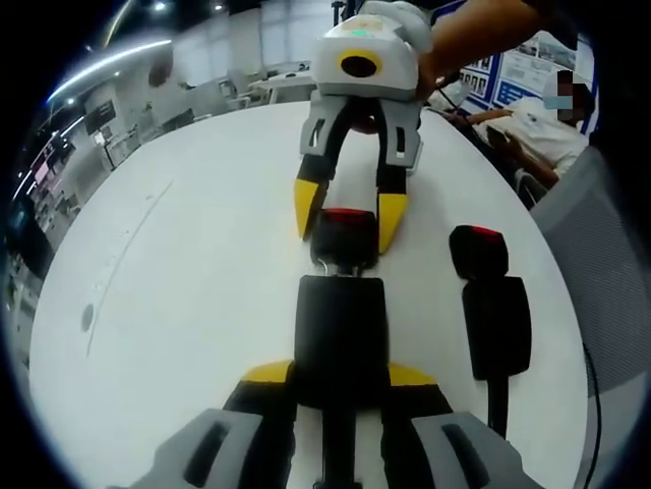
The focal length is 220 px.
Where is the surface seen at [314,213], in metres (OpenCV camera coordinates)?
(-0.017, -0.042, 0.182)

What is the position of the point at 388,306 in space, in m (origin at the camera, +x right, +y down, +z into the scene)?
(0.038, 0.031, 0.148)

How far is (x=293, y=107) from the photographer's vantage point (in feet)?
1.577

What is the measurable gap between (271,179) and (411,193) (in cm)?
16.8

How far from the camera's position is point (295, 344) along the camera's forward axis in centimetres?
10.1

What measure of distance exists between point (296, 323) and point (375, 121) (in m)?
0.181

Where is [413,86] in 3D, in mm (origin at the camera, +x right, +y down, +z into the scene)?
(58, -130, 111)

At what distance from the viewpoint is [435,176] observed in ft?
0.838

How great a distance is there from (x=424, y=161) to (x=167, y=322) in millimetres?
372

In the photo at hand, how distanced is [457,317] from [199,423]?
16.9cm

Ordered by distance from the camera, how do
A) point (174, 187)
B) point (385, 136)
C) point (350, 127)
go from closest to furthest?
1. point (385, 136)
2. point (350, 127)
3. point (174, 187)

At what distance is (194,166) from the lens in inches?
11.23

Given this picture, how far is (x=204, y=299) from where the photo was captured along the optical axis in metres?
0.147

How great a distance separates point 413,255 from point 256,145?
12.27 inches

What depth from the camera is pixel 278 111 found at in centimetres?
46.0

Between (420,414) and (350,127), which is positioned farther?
(350,127)

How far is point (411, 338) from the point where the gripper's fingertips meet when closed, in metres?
0.052

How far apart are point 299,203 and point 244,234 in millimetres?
62

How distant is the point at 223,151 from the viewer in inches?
12.23

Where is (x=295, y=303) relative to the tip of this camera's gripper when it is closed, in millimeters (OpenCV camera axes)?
(-31, -30, 33)

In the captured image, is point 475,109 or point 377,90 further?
point 475,109

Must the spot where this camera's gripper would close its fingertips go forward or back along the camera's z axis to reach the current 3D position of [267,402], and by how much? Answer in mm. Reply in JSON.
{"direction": "back", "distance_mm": 46}

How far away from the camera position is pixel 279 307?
0.146 m

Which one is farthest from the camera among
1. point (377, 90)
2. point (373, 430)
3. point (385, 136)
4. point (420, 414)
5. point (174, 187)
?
point (174, 187)

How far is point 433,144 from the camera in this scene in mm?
331

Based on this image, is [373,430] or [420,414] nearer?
[420,414]

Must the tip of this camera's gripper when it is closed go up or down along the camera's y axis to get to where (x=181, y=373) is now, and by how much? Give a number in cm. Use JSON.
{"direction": "down", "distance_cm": 2.1}
